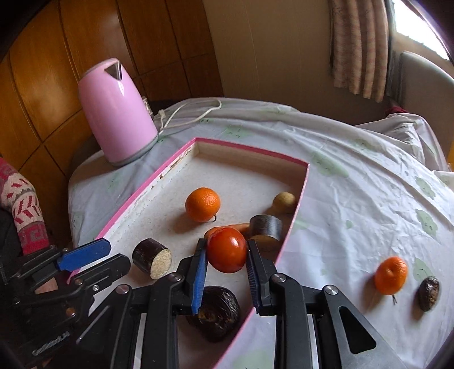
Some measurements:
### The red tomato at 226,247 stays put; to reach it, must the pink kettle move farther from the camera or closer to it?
closer

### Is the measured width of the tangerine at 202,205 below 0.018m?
nope

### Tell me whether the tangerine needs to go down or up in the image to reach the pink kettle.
up

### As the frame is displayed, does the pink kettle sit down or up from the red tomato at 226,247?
up

